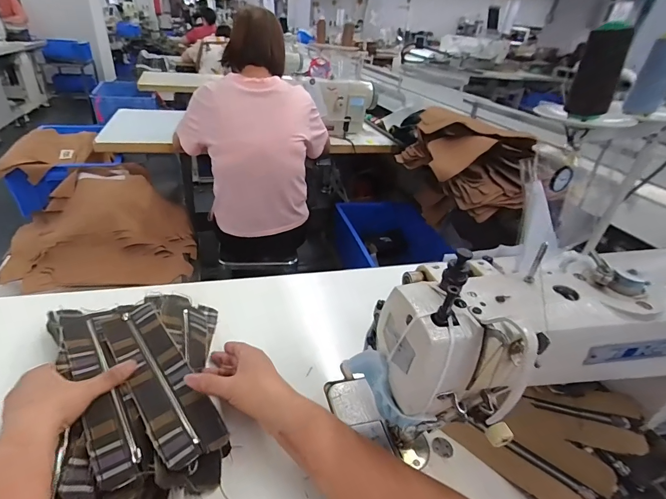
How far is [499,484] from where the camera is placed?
39.5cm

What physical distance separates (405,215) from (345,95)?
572 mm

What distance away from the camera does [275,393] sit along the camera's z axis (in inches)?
14.09

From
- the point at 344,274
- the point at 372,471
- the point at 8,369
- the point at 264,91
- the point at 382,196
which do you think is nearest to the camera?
the point at 372,471

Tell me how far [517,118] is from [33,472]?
1.815m

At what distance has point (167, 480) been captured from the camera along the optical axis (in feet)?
1.044

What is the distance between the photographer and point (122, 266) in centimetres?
98.2

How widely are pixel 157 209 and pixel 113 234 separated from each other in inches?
6.33

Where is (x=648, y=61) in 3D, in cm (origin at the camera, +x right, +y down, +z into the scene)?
(45.2, -27.2, 55.6)

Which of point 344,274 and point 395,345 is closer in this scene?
point 395,345

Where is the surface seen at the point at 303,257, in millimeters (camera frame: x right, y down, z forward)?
(-183, 48, 2118)

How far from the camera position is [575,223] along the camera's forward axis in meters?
0.800

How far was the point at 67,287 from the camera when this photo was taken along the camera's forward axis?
940mm

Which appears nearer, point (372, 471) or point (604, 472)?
point (372, 471)

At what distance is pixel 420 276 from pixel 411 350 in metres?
0.082

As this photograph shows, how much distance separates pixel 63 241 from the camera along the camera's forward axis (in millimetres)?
1015

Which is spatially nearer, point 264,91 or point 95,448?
point 95,448

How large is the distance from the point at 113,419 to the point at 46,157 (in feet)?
4.219

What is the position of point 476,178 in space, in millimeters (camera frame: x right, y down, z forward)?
(413, -208, 1080)

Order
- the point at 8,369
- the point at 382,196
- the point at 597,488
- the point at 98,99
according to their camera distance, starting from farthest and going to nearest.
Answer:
the point at 98,99 → the point at 382,196 → the point at 8,369 → the point at 597,488

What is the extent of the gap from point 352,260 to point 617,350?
3.510 ft

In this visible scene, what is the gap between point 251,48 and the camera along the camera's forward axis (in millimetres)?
1077

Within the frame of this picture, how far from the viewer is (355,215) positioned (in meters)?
1.651
